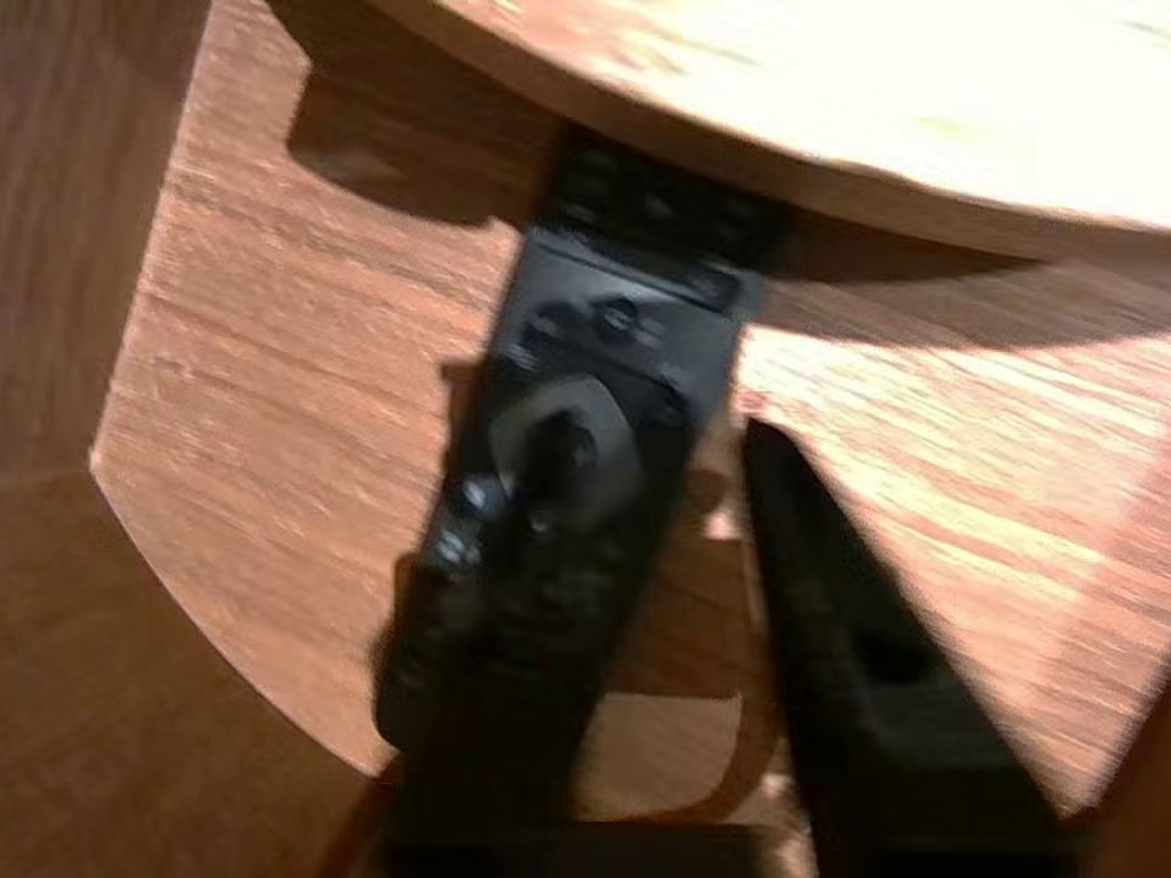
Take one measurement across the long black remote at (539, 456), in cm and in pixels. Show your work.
Physical size ≈ 4.5 cm
Endpoints: (461, 429), (675, 505)
Apparent size = sqrt((675 - 461)^2 + (505 - 429)^2) = 227 px
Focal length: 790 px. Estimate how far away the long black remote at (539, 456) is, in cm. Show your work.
Distance = focal length * physical size / apparent size = 790 * 4.5 / 227 = 15.7 cm
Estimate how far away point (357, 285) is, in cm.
18.4
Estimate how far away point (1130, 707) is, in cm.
16.7
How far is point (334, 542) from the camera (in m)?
0.19
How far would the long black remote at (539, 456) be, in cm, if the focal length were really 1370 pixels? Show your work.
Distance = focal length * physical size / apparent size = 1370 * 4.5 / 227 = 27.2 cm
